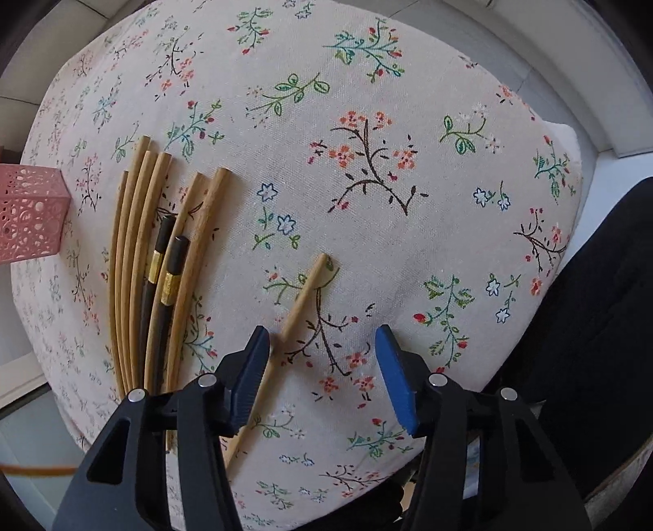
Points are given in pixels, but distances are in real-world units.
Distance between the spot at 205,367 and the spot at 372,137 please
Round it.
16 centimeters.
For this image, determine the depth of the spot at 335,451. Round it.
13 centimeters.
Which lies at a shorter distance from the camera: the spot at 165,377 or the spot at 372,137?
The spot at 372,137.
